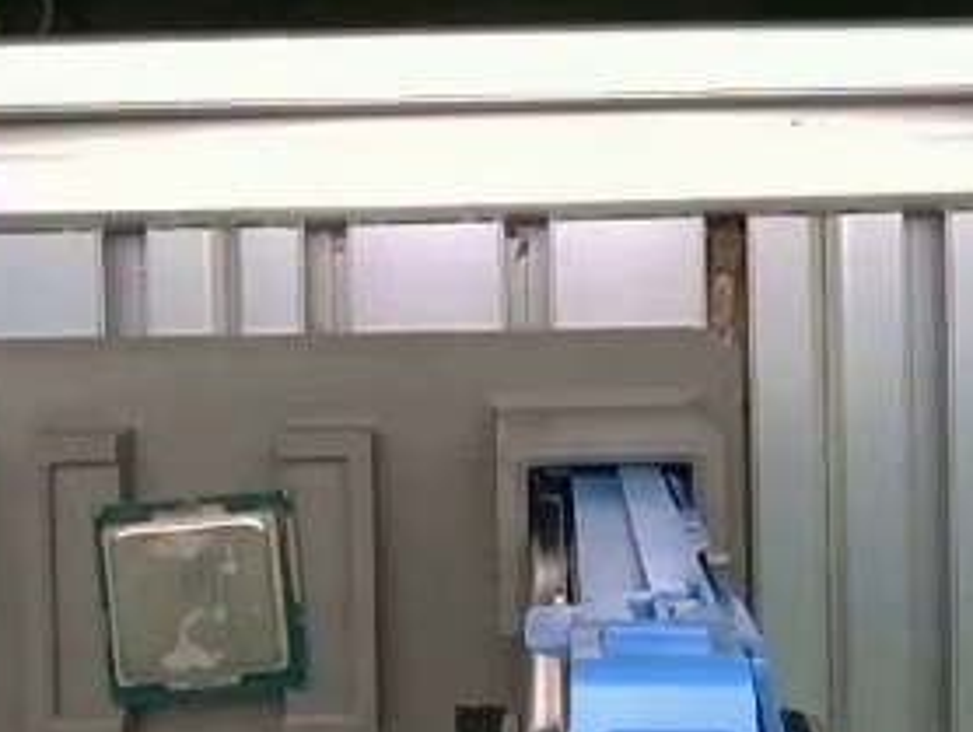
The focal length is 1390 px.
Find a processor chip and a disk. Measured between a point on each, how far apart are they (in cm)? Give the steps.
Processor chip: pixel (201, 600), depth ≈ 25.6 cm
Disk: pixel (670, 730), depth ≈ 12.4 cm
Difference across the image ≈ 8.1 cm
Depth difference = 25.6 − 12.4 = 13.2 cm
Straight-line distance = √(difference across the image² + depth difference²) = √(8.1² + 13.2²) = 15.5 cm
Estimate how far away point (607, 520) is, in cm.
20.2
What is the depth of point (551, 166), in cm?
27.8
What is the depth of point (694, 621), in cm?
14.7
